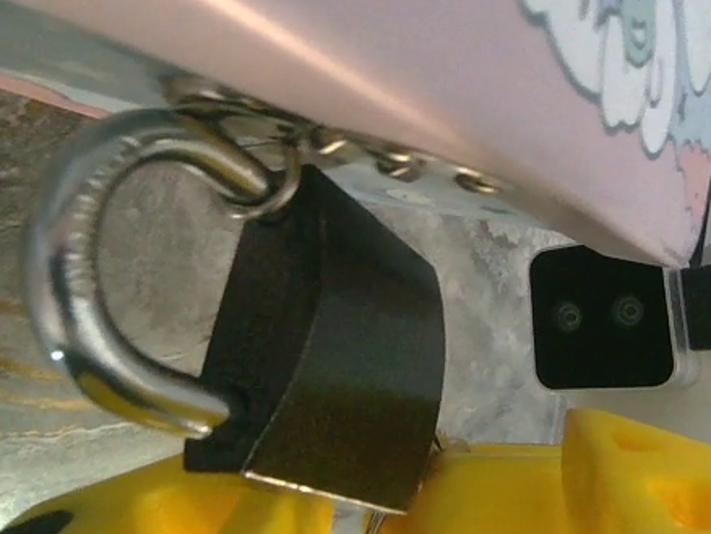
Input: can u tell if the small black blocky padlock at <341, 361> is left or right of gripper
Output: left
Input: How big a vertical shift, in the end effector's frame, aims the gripper at the small black blocky padlock at <341, 361>?
Output: 0.027 metres up
